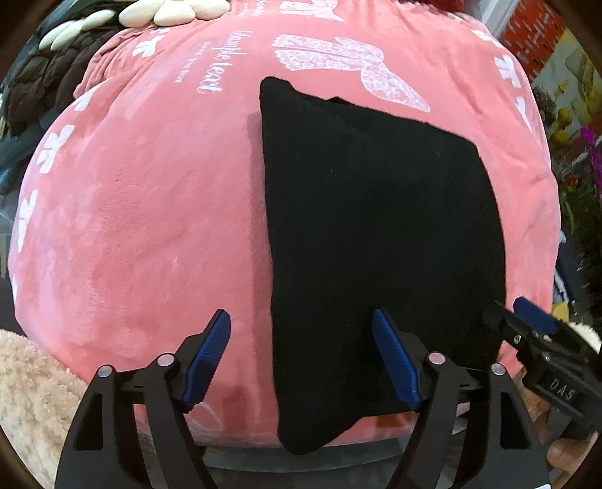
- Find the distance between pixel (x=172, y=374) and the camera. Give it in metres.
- 0.062 metres
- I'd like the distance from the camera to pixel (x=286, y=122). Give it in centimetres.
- 15.7 centimetres
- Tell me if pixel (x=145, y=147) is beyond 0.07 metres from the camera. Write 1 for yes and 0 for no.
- 1
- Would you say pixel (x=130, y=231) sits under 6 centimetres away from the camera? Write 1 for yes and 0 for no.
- 0
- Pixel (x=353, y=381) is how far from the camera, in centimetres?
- 12.1 centimetres
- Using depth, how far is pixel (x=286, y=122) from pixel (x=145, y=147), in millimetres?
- 135 millimetres
